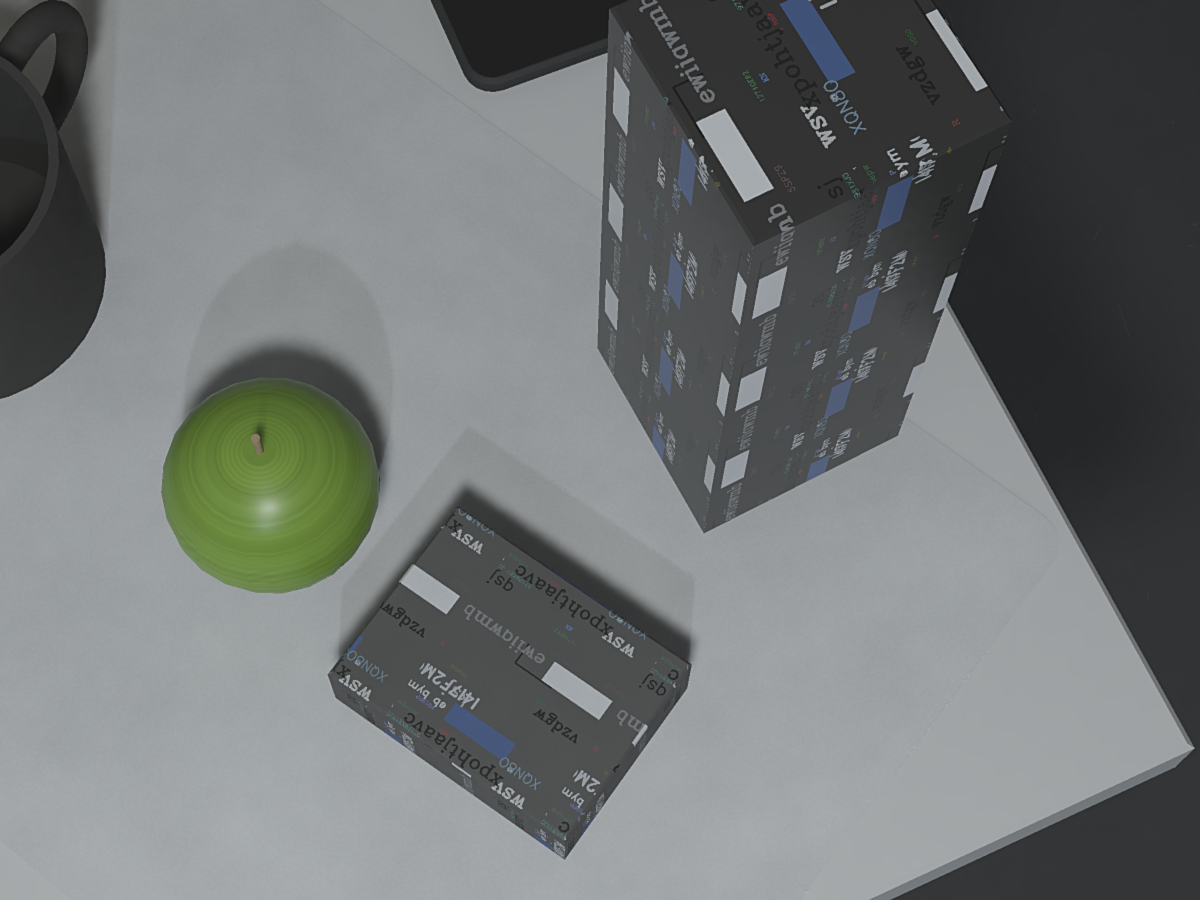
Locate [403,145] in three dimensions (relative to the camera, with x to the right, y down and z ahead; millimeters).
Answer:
(-65, -101, 798)

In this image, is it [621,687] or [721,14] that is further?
[621,687]

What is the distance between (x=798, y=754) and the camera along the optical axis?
0.728 meters

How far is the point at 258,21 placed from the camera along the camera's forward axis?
0.813 metres

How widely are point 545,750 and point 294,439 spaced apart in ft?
0.379

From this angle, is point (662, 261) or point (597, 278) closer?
point (662, 261)

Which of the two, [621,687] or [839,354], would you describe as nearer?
[839,354]

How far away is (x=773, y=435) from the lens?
0.696 meters

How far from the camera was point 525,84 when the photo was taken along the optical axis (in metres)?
0.807

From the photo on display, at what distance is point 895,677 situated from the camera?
73.6 centimetres

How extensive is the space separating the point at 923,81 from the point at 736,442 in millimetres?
146

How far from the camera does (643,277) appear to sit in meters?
0.670

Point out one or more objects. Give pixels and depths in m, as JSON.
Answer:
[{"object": "mug", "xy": [63, 224], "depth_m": 0.719}]

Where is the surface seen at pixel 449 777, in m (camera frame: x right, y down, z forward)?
(-0.045, 0.098, 0.721)

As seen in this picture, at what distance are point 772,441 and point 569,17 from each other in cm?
18.7

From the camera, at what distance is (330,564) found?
2.333 feet

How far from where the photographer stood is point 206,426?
70.3 cm

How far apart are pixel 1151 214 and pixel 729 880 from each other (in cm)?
96.7
